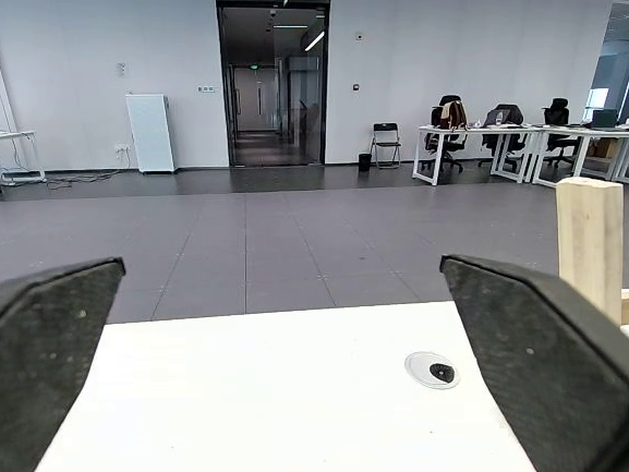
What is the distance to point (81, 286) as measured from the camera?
77 millimetres

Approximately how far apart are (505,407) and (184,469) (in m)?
0.297

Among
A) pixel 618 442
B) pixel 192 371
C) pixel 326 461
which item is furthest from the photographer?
pixel 192 371

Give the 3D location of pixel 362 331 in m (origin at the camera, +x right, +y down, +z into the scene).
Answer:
(0.067, 0.135, 0.457)

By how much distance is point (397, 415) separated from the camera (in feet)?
1.074

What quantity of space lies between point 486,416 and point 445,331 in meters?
0.141

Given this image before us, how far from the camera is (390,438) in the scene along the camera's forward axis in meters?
0.303

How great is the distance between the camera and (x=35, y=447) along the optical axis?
60 millimetres

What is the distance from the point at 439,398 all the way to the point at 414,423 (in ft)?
0.165

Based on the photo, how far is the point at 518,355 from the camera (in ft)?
0.221

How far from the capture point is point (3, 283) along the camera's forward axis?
0.209 feet

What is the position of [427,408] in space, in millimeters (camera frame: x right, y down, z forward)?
(119, 181, 338)

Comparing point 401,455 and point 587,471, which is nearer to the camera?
point 587,471

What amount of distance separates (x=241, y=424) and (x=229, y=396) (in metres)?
0.041

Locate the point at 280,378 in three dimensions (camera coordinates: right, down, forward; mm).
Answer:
(-39, 166, 371)

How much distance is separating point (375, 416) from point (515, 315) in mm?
307

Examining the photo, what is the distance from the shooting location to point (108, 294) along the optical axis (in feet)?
0.288

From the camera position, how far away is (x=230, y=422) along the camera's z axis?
0.313 m

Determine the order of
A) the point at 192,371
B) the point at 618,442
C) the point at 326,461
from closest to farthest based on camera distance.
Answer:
the point at 618,442 < the point at 326,461 < the point at 192,371

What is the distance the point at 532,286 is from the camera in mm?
66

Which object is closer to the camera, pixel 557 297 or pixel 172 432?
pixel 557 297

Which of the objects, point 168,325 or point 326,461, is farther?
point 168,325
